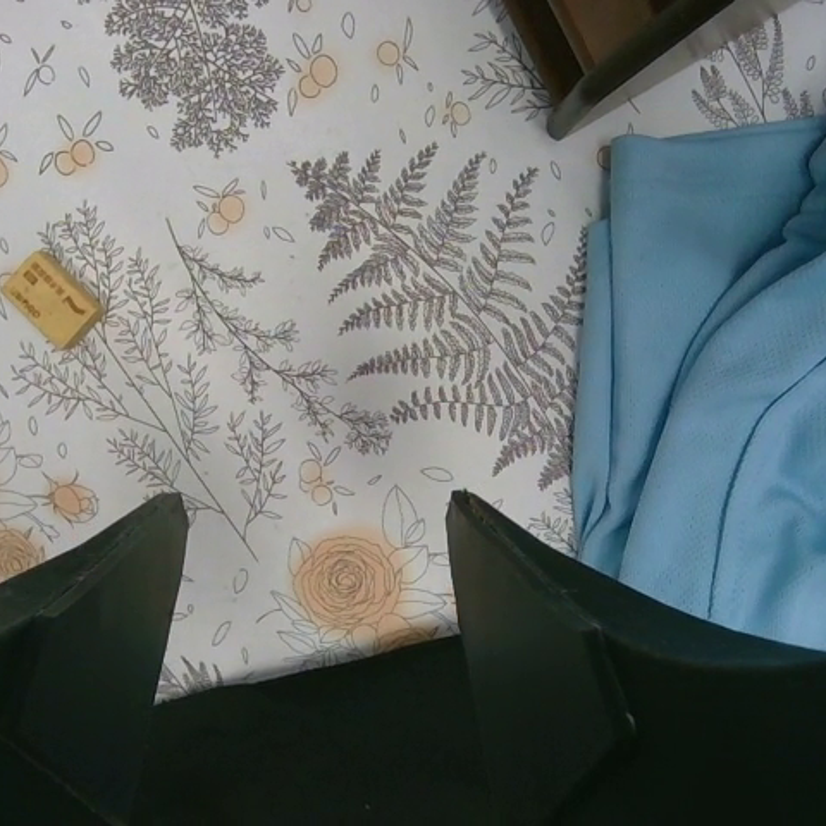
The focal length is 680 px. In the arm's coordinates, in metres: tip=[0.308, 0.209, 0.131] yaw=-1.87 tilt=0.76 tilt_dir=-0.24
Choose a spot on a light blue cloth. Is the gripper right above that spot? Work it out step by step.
Light blue cloth: at (723, 455)
Where the gripper would land: (336, 436)
Gap right in the picture ≈ 0.134 m
Gap up in the picture ≈ -0.001 m
Picture right, in the arm's axes = (cos(yaw), sin(yaw)) = (cos(-1.87), sin(-1.87)) = (-0.295, -0.956)
Picture up, in the arm's axes = (-sin(yaw), cos(yaw)) = (0.956, -0.295)
Move = gap right × picture right + gap up × picture up = 0.134 × (-0.295, -0.956) + (-0.001) × (0.956, -0.295) = (-0.040, -0.128) m
Target = tip + move = (0.308, 0.209) + (-0.040, -0.128) = (0.268, 0.081) m
Length of the move = √((-0.040)² + (-0.128)²) = 0.134 m
Lined up (within 0.02 m)? 0.134 ≥ 0.02, so no
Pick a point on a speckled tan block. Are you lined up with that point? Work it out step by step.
Speckled tan block: at (42, 291)
Where the gripper would land: (336, 436)
Gap right in the picture ≈ -0.109 m
Gap up in the picture ≈ 0.056 m
Picture right, in the arm's axes = (cos(yaw), sin(yaw)) = (cos(-1.87), sin(-1.87)) = (-0.295, -0.956)
Picture up, in the arm's axes = (-sin(yaw), cos(yaw)) = (0.956, -0.295)
Move = gap right × picture right + gap up × picture up = -0.109 × (-0.295, -0.956) + 0.056 × (0.956, -0.295) = (0.086, 0.088) m
Target = tip + move = (0.308, 0.209) + (0.086, 0.088) = (0.394, 0.297) m
Length of the move = √(0.086² + 0.088²) = 0.123 m
Lined up (within 0.02 m)? 0.123 ≥ 0.02, so no
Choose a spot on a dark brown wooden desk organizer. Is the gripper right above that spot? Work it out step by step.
Dark brown wooden desk organizer: at (601, 52)
Where the gripper would land: (336, 436)
Gap right in the picture ≈ 0.080 m
Gap up in the picture ≈ 0.122 m
Picture right, in the arm's axes = (cos(yaw), sin(yaw)) = (cos(-1.87), sin(-1.87)) = (-0.295, -0.956)
Picture up, in the arm's axes = (-sin(yaw), cos(yaw)) = (0.956, -0.295)
Move = gap right × picture right + gap up × picture up = 0.080 × (-0.295, -0.956) + 0.122 × (0.956, -0.295) = (0.093, -0.112) m
Target = tip + move = (0.308, 0.209) + (0.093, -0.112) = (0.401, 0.097) m
Length of the move = √(0.093² + (-0.112)²) = 0.146 m
Lined up (within 0.02 m)? 0.146 ≥ 0.02, so no
